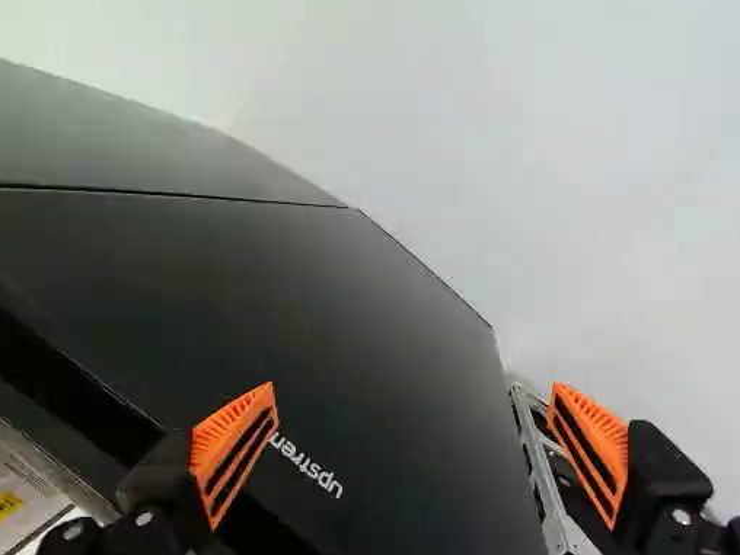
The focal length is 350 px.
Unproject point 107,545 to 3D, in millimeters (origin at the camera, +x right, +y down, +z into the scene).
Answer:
(-79, 81, 103)

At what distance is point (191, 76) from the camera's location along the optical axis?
97.8 cm

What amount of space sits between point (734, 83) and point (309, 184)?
36.71 inches

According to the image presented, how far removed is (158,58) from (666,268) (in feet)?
4.405

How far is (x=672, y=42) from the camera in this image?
0.681 m

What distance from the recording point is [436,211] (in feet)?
2.833

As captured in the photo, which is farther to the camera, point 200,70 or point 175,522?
point 200,70

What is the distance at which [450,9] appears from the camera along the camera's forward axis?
0.791 meters

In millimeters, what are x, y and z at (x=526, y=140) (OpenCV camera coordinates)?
(354, -306, 783)

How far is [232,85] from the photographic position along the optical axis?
954mm

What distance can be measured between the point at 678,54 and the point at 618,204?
30.8 cm

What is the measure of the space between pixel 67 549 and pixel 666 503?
18.0 cm

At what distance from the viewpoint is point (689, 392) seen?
757 mm

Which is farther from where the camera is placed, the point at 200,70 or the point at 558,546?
the point at 200,70

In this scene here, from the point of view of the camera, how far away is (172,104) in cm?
100.4

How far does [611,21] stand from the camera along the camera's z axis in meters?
0.709

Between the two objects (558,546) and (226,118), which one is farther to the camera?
(226,118)
